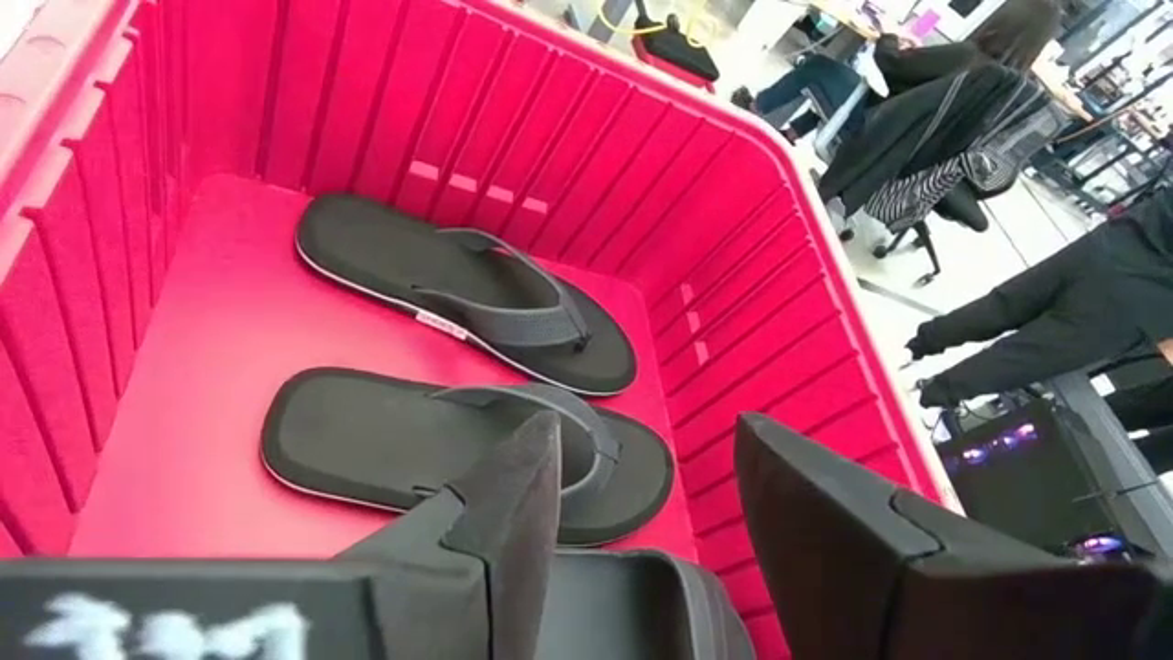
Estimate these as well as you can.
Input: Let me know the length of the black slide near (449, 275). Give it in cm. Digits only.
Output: 29
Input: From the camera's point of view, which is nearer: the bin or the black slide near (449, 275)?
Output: bin
